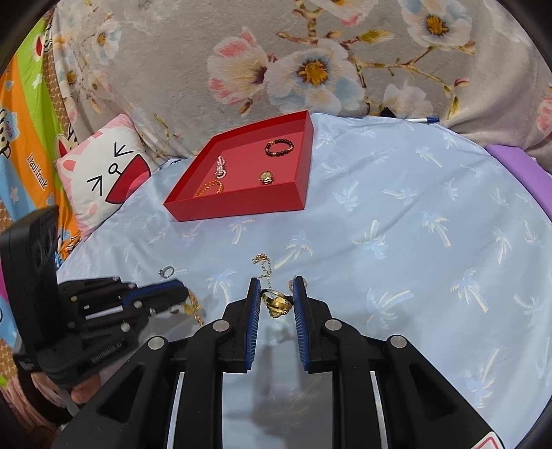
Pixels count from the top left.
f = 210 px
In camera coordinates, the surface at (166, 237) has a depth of 34.4 cm.
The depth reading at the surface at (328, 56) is 32.5 cm.
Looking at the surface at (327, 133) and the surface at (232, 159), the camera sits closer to the surface at (327, 133).
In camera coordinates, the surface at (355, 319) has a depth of 16.3 cm.
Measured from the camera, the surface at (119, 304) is 14.6 cm away.
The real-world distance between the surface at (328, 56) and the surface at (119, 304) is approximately 52.9 cm.
